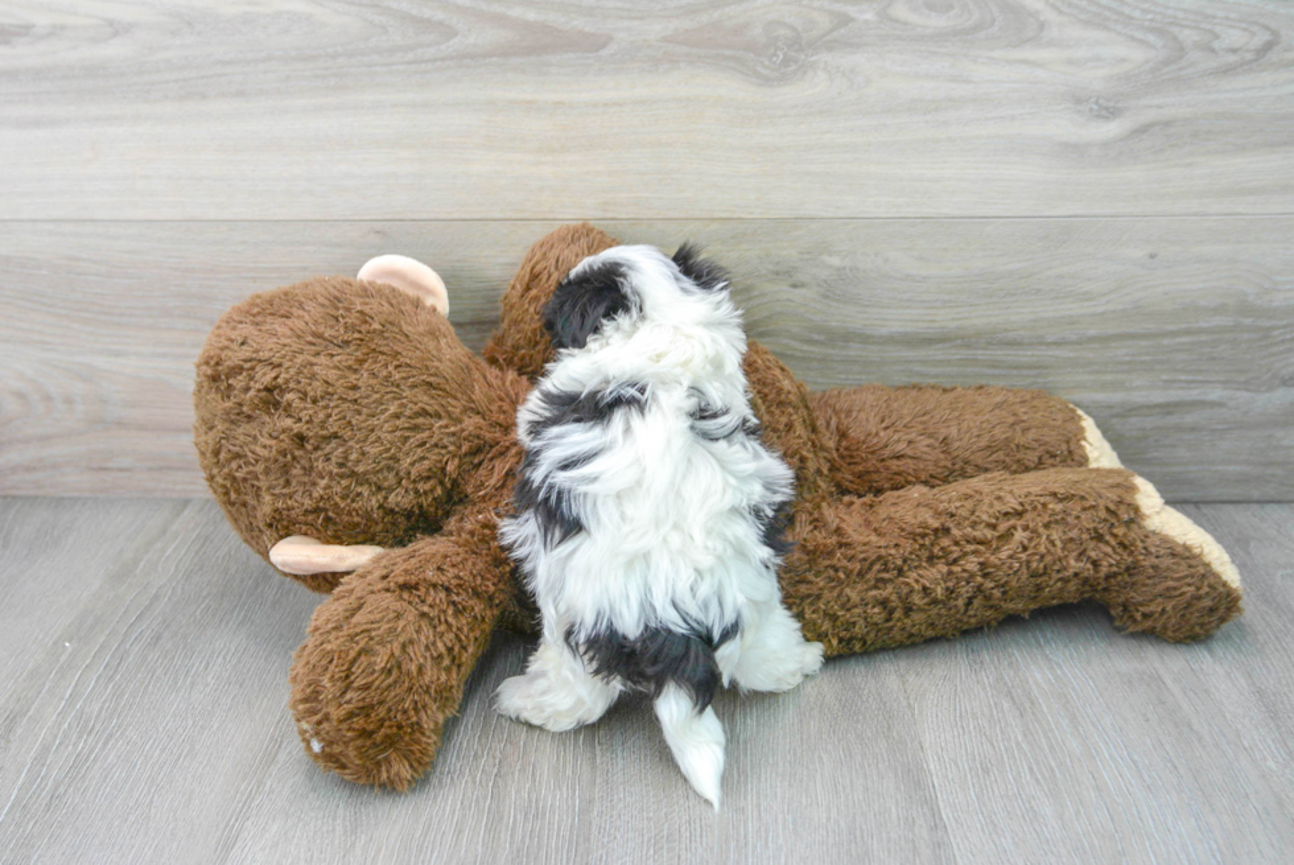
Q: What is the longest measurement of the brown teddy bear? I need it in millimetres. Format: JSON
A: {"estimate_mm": 560}
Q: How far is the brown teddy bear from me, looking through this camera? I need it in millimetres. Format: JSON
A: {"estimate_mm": 629}
